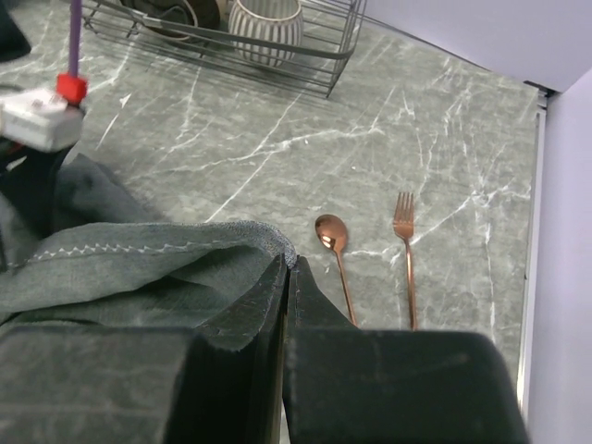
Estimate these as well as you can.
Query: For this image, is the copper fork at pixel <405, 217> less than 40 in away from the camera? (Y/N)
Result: Y.
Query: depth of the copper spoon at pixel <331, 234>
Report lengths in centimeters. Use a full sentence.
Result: Measured from the camera, the copper spoon at pixel <331, 234> is 46.5 cm away.
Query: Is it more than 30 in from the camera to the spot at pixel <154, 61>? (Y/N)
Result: N.
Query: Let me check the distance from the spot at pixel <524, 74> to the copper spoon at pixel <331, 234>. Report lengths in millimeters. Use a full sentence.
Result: Going straight from the spot at pixel <524, 74> to the copper spoon at pixel <331, 234> covers 458 mm.
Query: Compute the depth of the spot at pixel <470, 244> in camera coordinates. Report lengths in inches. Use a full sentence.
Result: The spot at pixel <470, 244> has a depth from the camera of 19.5 in.
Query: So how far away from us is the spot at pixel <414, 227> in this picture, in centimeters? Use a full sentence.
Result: The depth of the spot at pixel <414, 227> is 49.3 cm.
